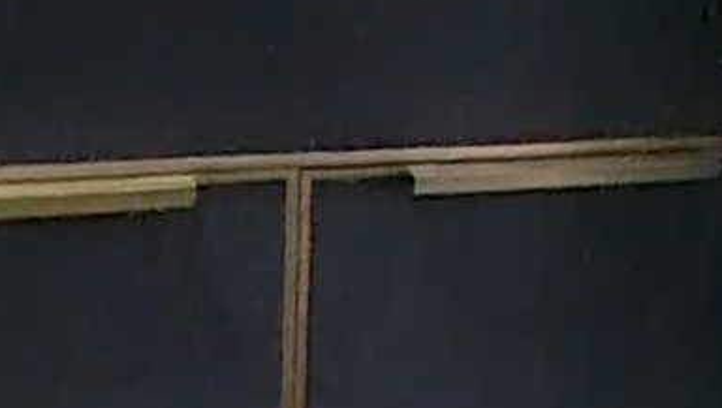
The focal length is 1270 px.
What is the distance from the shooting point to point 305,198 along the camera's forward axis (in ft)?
2.241

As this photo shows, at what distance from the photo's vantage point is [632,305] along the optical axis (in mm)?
777

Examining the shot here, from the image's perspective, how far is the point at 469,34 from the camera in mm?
783

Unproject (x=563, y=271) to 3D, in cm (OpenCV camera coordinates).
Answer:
(12.1, 4.0, 75.0)

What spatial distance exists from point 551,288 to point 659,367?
0.104 meters

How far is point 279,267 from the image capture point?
2.291 ft

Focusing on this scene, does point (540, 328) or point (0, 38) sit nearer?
point (0, 38)

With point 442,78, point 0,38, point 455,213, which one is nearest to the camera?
point 0,38

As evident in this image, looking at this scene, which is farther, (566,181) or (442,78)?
(442,78)

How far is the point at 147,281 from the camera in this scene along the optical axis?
0.670 m

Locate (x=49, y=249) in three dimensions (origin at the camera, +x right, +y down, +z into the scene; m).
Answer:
(-0.153, 0.022, 0.635)

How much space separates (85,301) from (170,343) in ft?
0.192

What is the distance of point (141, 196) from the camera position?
2.105 ft

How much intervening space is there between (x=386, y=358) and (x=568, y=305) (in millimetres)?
116

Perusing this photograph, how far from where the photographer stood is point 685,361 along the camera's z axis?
799 mm

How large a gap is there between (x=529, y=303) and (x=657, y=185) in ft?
0.340

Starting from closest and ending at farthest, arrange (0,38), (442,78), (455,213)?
1. (0,38)
2. (455,213)
3. (442,78)

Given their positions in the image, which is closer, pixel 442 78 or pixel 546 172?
pixel 546 172

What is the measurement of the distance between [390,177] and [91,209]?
16.1 centimetres

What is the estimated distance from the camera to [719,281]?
78.3cm

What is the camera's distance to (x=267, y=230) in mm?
685

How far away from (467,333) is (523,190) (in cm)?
9.9

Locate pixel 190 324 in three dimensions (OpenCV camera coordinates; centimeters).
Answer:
(-9.2, 6.6, 69.6)
